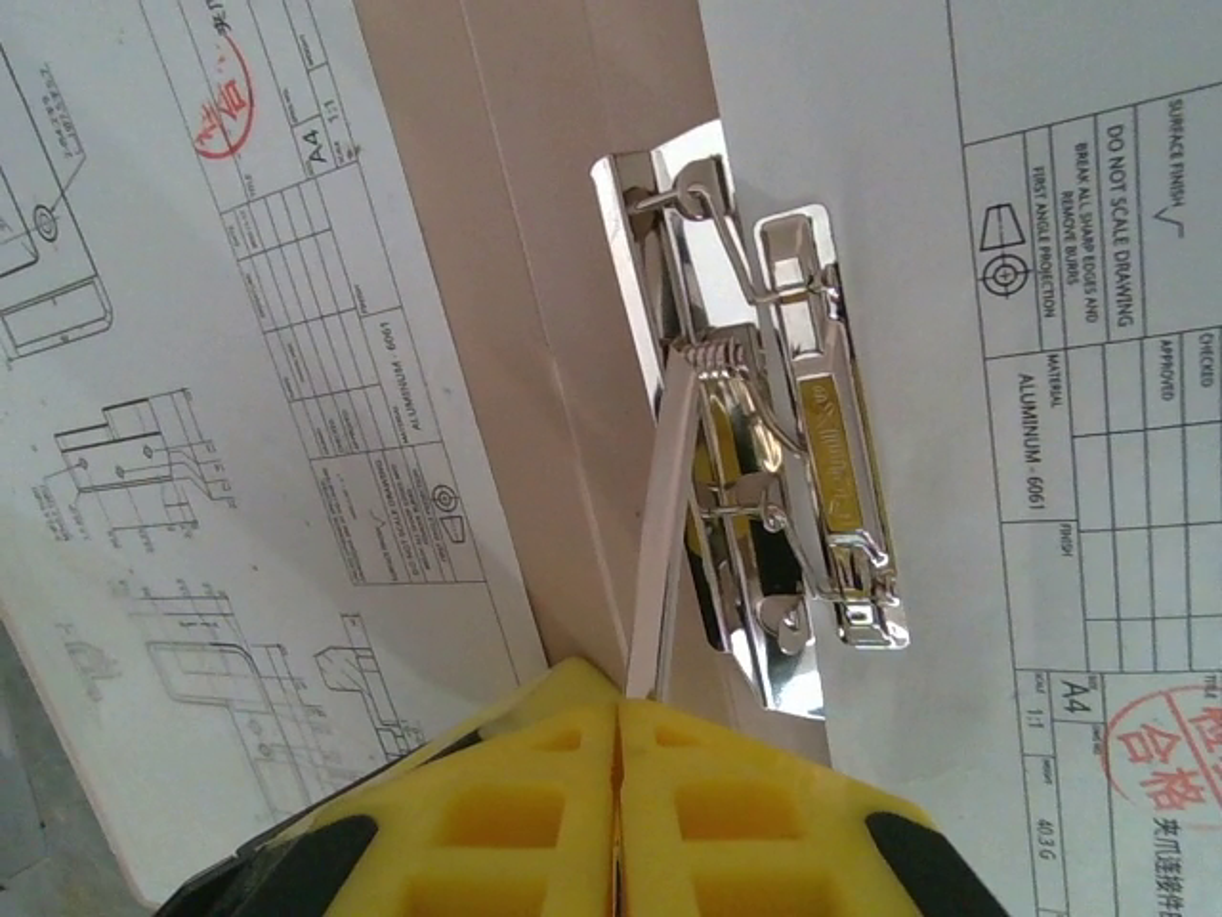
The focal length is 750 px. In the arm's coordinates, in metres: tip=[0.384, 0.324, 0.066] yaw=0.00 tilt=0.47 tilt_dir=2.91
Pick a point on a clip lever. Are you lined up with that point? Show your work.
Clip lever: at (661, 505)
Where the gripper would land: (723, 589)
Error right in the picture ≈ -0.008 m
Error up in the picture ≈ 0.018 m
Picture right, in the arm's axes = (cos(yaw), sin(yaw)) = (cos(0.00), sin(0.00)) = (1.000, 0.000)
Picture up, in the arm's axes = (-sin(yaw), cos(yaw)) = (0.000, 1.000)
Move = error right * picture right + error up * picture up = -0.008 * (1.000, 0.000) + 0.018 * (0.000, 1.000) = (-0.008, 0.018) m
Goal = tip + move = (0.384, 0.324) + (-0.008, 0.018) = (0.376, 0.342) m
Length of the move = sqrt((-0.008)^2 + 0.018^2) = 0.01970 m
Lined up (within 0.02 m)? 0.01970 < 0.02, so yes
